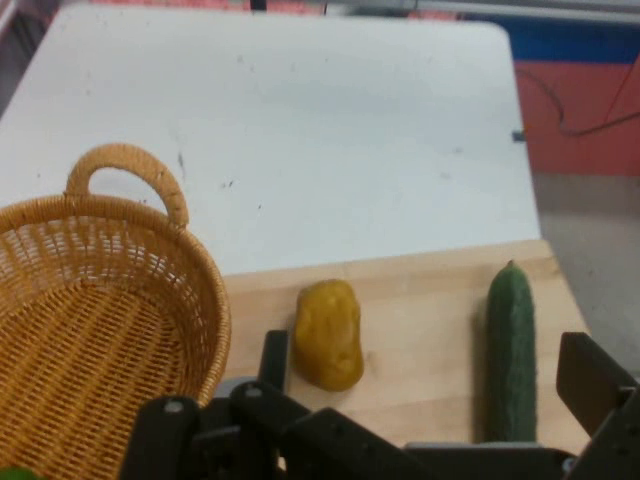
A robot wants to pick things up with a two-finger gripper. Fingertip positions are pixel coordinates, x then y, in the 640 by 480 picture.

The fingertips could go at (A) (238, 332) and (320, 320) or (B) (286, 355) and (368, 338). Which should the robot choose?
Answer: B

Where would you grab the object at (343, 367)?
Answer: [[279, 342], [372, 338]]

